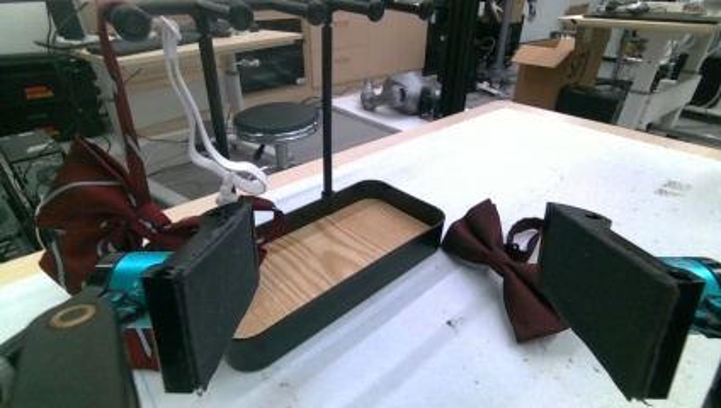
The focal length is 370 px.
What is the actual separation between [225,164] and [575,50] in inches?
96.28

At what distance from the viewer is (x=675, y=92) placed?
2048 mm

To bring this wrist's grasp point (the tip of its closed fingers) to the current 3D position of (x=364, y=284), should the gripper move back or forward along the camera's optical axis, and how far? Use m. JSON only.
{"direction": "forward", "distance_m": 0.145}

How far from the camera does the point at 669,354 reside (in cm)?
6.2

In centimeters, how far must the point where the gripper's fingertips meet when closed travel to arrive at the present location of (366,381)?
13.9

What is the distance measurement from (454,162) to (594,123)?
0.378m

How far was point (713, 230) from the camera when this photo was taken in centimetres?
34.8

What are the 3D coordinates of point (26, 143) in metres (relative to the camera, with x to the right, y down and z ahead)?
(-1.198, -0.212, 1.315)

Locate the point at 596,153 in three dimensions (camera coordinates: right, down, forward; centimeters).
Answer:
(32.4, -6.7, 50.0)

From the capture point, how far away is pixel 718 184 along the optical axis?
0.425m

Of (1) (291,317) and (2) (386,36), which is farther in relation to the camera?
(2) (386,36)

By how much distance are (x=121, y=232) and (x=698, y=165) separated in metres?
0.631

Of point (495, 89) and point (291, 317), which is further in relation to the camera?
point (495, 89)

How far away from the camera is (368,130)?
2.442m

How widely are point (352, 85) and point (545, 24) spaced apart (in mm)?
2215

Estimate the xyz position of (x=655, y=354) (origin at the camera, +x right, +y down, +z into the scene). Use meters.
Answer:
(0.050, 0.026, 0.062)

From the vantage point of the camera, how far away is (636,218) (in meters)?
0.364

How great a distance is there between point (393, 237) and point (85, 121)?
8.593 feet

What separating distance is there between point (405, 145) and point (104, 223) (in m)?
0.388

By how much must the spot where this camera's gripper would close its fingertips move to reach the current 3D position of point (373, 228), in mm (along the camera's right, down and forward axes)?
(2, 17, 215)

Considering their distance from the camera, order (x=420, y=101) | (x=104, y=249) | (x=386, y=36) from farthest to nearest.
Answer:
(x=386, y=36) → (x=420, y=101) → (x=104, y=249)

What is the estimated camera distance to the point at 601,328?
7.5 cm

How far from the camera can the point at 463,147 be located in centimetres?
51.7

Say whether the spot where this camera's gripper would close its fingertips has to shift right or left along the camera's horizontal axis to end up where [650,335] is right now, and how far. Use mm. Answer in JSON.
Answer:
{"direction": "right", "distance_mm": 39}

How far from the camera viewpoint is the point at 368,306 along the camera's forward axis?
0.261m

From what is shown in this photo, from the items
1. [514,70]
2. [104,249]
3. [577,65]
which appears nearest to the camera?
[104,249]

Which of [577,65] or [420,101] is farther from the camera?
[420,101]
